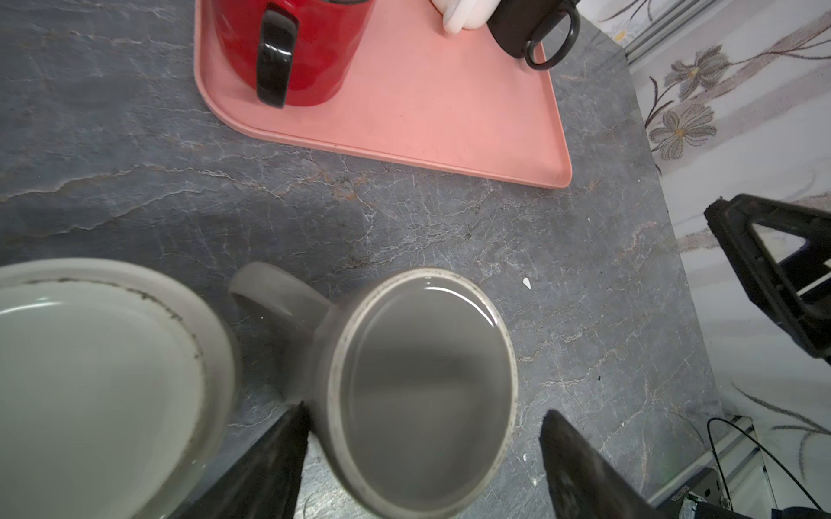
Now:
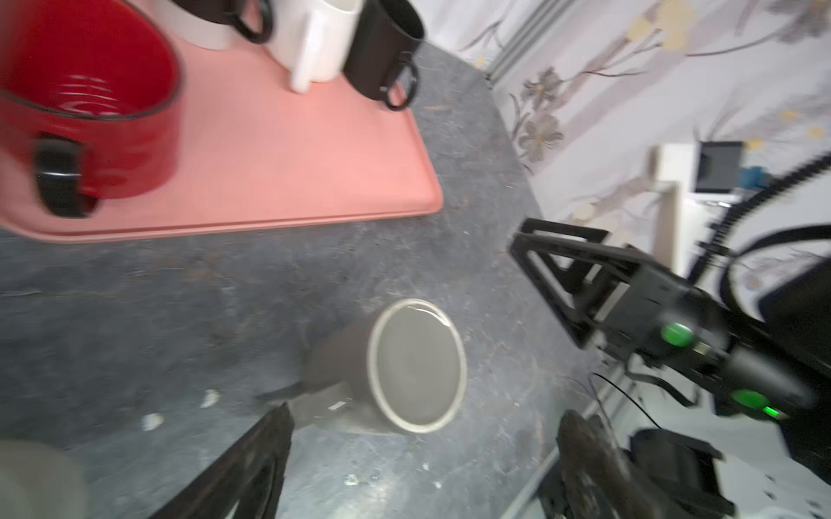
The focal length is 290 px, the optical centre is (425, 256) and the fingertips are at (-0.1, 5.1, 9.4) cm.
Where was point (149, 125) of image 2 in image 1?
[347, 20]
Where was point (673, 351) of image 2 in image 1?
out of view
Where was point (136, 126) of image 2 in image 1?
[340, 16]
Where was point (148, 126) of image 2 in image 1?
[346, 21]
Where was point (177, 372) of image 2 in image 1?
[320, 283]
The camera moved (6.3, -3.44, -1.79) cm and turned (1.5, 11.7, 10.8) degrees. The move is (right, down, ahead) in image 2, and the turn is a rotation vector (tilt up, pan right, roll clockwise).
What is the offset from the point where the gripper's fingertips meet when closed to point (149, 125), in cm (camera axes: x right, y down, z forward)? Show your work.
Match in image 1: (347, 20)
Lens distortion: small
Without the rotation = (347, 20) rotated by (-1.5, -11.7, -10.8) degrees = (234, 36)
Disparity in y = 36 − 125 = -89 px
Pixels from centre = 36 − 256 = -220 px
Depth = (focal length × move down − pixels from centre × move ahead) ÷ disparity = (290 × (-3.44) − (-220) × (-1.79)) ÷ (-89) = (-997.6 − 393.8) ÷ (-89) = -1391.4 ÷ (-89) = 15.6 cm
Right of the camera ≈ -14.9 cm
Down from the camera ≈ -6.6 cm
Offset = (right, down, depth) − fingertips = (-14.9, -6.6, 15.6) − (-0.1, 5.1, 9.4) = (-14.8, -11.7, 6.2) cm
Between the fingers? no
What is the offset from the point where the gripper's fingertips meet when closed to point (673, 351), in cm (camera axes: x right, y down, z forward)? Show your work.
Match in image 1: out of view, so can't triangulate
Depth by eye ≈ 20.6 cm
Right of the camera ≈ 17.6 cm
Down from the camera ≈ 6.3 cm
Offset = (right, down, depth) − fingertips = (17.6, 6.3, 20.6) − (-0.1, 5.1, 9.4) = (17.7, 1.2, 11.2) cm
Between the fingers? no
